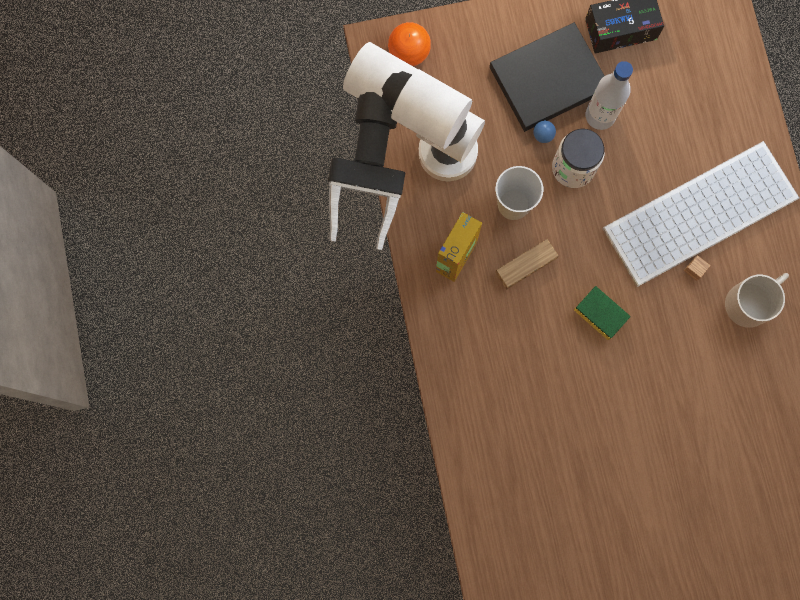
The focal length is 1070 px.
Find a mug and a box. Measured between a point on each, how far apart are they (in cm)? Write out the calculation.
Mug: pixel (756, 300), depth ≈ 201.0 cm
Box: pixel (623, 23), depth ≈ 204.4 cm
Difference across the image ≈ 58.4 cm
Depth difference = 204.4 − 201.0 = 3.4 cm
Distance = √(difference across the image² + depth difference²) = √(58.4² + 3.4²) = 58.5 cm
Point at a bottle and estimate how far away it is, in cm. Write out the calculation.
Location: (609, 97)
Edges: (597, 88), (625, 102)
Size in pixels = √((625 − 597)² + (102 − 88)²) = 31 px
True size ≈ 5.6 cm
Distance from the camera = focal length × true size / size in pixels = 1070 × 5.6 / 31 = 193.3 cm
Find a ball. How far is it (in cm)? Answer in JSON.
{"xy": [544, 131], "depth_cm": 203.2}
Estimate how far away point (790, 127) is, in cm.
305.9
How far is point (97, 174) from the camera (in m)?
3.053
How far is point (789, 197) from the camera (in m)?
2.031
